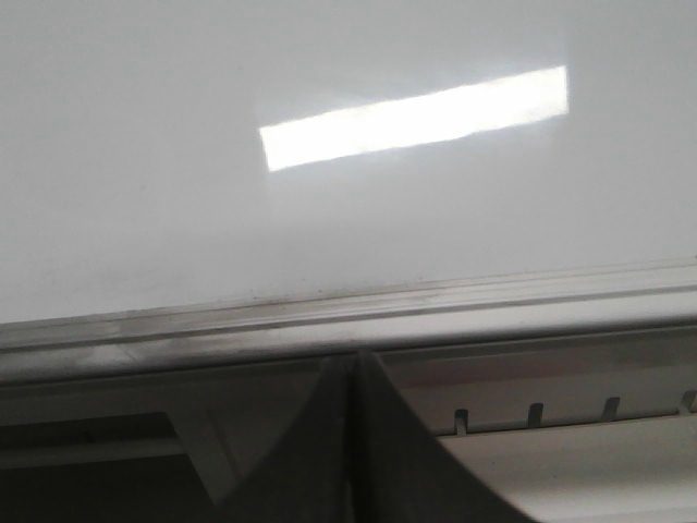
deeper object, the rail located at column 350, row 316 vs the spot at column 487, row 47: spot at column 487, row 47
the spot at column 517, row 250 depth estimate (m): 0.195
viewer distance to the spot at column 522, row 184 (m): 0.201
